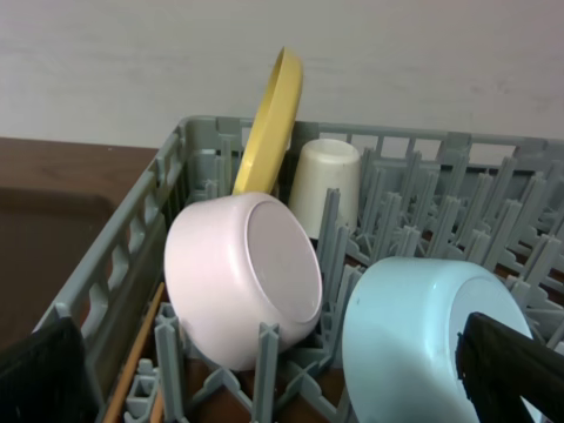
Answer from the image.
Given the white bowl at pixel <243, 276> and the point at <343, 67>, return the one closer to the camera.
It looks like the white bowl at pixel <243, 276> is nearer.
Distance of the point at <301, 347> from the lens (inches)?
Estimated at 11.3 in.
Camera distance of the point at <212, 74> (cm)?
It's 54.6 cm away.
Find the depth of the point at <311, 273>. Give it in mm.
I'd estimate 263 mm.
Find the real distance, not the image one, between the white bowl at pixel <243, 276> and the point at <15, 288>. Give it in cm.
Straight line: 24.2 cm.
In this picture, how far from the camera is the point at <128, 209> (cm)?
I'd estimate 27.1 cm.
